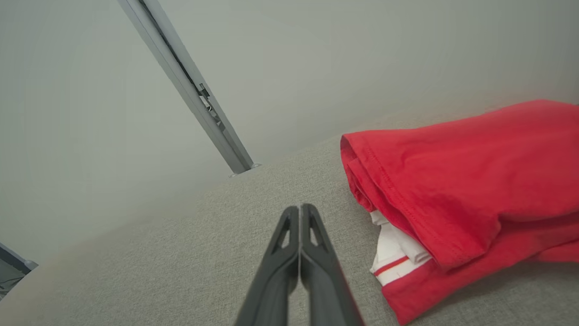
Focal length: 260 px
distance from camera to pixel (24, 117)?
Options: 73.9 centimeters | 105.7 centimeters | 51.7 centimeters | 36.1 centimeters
73.9 centimeters
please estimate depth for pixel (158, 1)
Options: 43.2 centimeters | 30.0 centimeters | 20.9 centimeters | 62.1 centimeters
62.1 centimeters
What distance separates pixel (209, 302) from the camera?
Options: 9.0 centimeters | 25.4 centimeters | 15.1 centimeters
25.4 centimeters
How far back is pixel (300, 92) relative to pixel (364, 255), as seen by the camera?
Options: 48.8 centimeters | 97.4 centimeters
48.8 centimeters
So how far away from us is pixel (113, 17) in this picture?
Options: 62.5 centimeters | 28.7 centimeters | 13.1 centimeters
62.5 centimeters
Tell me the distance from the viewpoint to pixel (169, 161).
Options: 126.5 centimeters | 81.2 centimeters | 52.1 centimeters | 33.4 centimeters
81.2 centimeters
